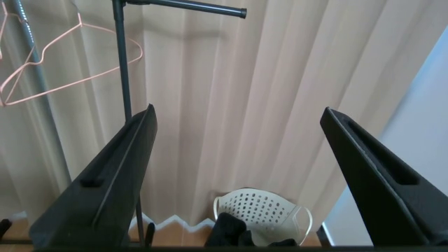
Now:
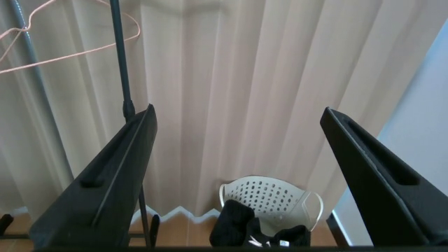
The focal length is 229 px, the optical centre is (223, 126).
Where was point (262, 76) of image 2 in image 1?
[258, 97]
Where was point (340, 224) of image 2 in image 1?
[329, 236]
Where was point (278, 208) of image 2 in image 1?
[270, 219]
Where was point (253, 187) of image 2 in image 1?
[246, 199]
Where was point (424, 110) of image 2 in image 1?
[409, 134]
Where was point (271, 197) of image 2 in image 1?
[263, 208]
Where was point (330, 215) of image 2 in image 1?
[320, 227]
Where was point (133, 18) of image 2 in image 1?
[136, 42]
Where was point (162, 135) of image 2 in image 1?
[160, 148]
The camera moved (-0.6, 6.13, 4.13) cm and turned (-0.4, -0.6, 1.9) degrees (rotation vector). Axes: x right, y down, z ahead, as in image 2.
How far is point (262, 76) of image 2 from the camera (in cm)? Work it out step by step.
In image 1: (258, 97)
Lens distortion: small
Without the rotation = (258, 97) rotated by (0.4, 0.6, -1.9) degrees = (259, 94)
Parallax in y = 94 - 76 = 18 px
Pixels from centre = 94 - 126 = -32 px
Depth = (focal length · move down - pixels from centre · move ahead) / parallax = (229 · 6.13 - (-32) · 4.13) / 18 = (1403.77 - (-132.16)) / 18 = 1535.93 / 18 = 85.3 cm
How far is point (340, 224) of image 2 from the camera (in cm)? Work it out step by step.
In image 1: (329, 236)
Lens distortion: small
Without the rotation = (329, 236) rotated by (0.4, 0.6, -1.9) degrees = (335, 231)
Parallax in y = 231 - 224 = 7 px, too small to triangulate
Depth ≈ 129.4 cm
